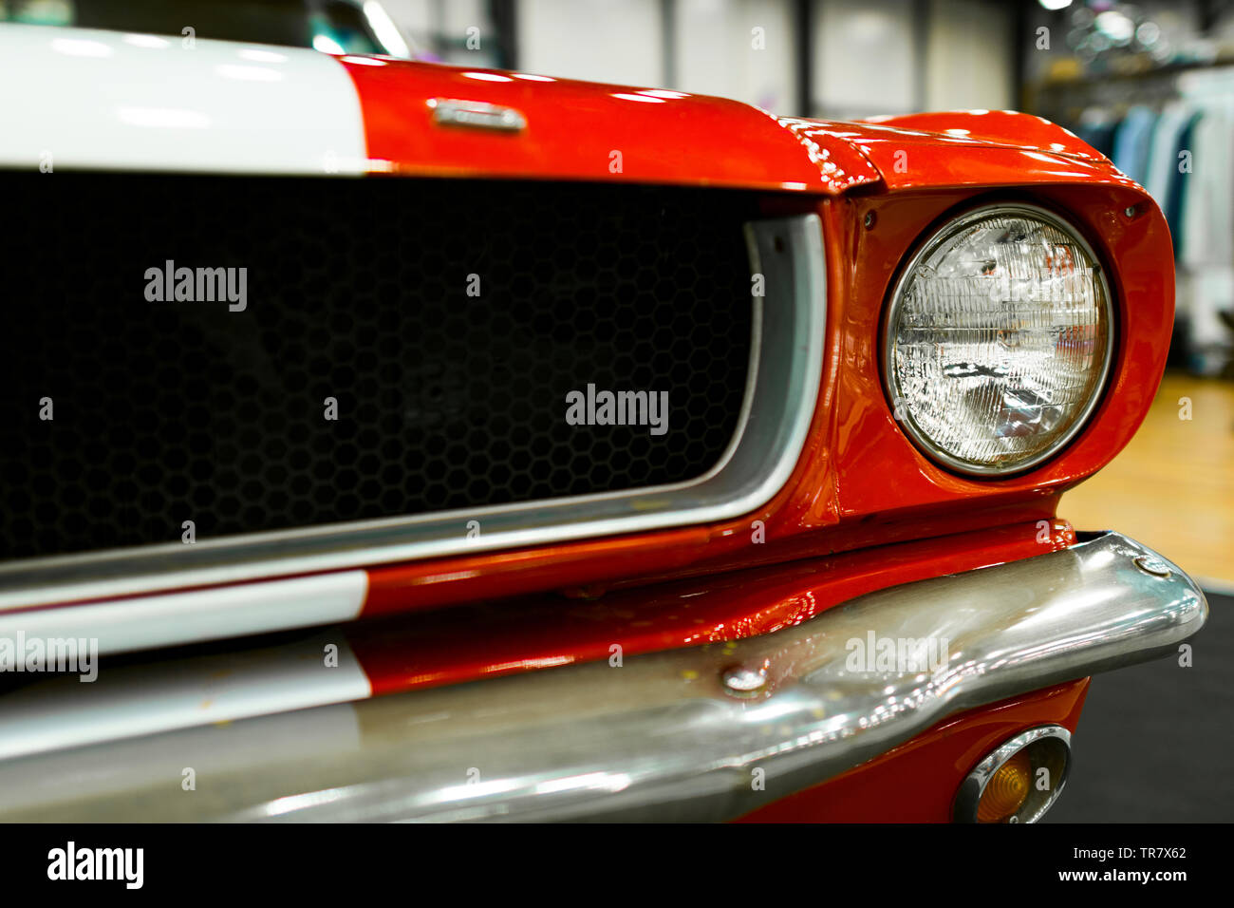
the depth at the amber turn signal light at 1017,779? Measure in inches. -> 33.9 in.
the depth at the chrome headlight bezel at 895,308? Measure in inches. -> 31.1 in.
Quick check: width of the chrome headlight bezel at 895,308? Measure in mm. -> 182 mm.
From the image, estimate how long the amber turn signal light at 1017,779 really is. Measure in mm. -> 97 mm.
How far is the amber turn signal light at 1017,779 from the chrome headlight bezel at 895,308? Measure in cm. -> 34.2 cm.
